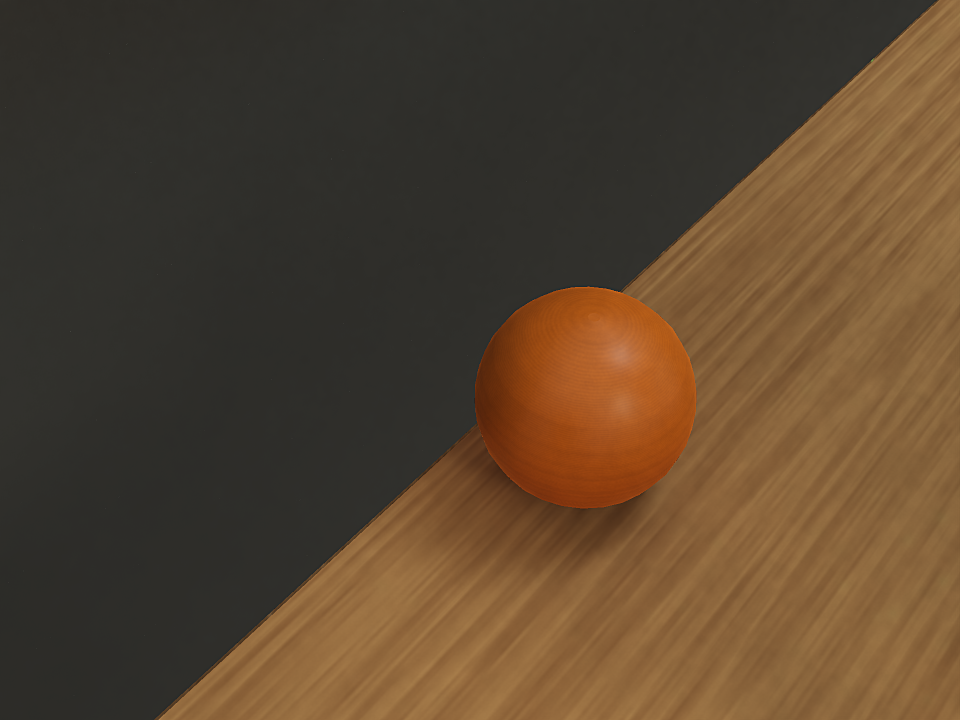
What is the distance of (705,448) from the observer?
413 mm

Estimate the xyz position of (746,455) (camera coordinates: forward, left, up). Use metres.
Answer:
(0.412, -0.087, -0.031)

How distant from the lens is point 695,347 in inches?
17.57

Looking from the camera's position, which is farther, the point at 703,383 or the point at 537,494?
the point at 703,383

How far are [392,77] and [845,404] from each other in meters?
0.294

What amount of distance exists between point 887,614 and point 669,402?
0.092m

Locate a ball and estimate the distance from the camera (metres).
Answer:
(585, 397), 0.349 metres

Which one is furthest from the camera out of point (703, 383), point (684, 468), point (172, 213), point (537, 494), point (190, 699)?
point (172, 213)

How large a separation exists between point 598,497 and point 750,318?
12.4 centimetres

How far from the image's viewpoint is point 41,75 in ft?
1.472

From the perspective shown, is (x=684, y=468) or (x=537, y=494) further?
(x=684, y=468)

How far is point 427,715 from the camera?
1.128 feet

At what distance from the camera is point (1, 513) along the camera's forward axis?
538mm

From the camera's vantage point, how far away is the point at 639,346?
356 mm

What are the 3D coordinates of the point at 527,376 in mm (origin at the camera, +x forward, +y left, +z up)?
(355, -13, -5)

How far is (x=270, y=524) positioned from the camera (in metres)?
0.723

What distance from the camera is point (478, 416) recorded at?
1.235ft

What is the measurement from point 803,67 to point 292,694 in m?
0.873
